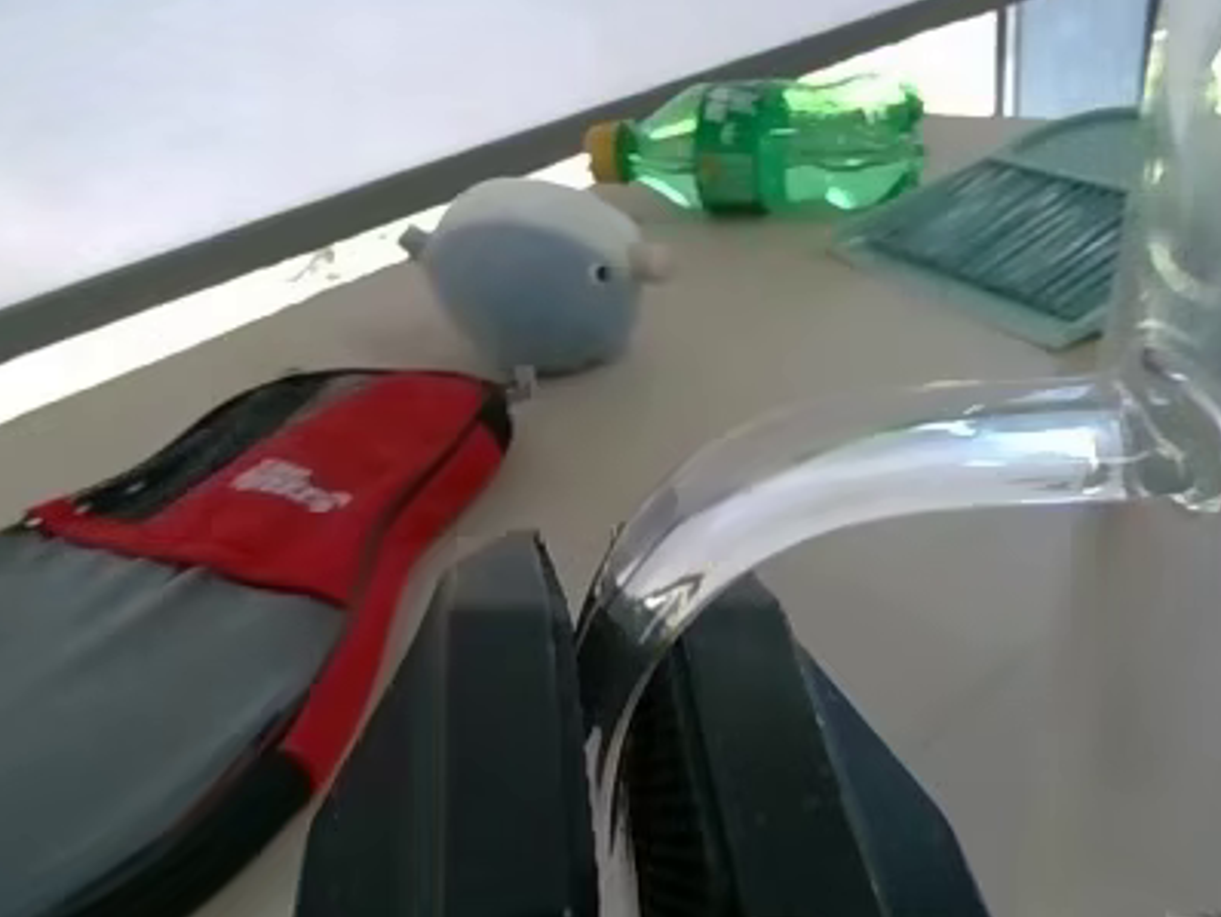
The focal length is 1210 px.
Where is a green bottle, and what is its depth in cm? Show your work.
Location: (753, 142)
Endpoints: (590, 155), (918, 139)
Size in the image = √((918 - 590)² + (155 - 139)²) = 328 px
True size ≈ 15.6 cm
Depth = focal length × true size / size in the image = 1210 × 15.6 / 328 = 57.5 cm
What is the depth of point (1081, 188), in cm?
47.1
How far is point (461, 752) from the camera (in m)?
0.067
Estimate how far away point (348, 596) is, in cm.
31.6
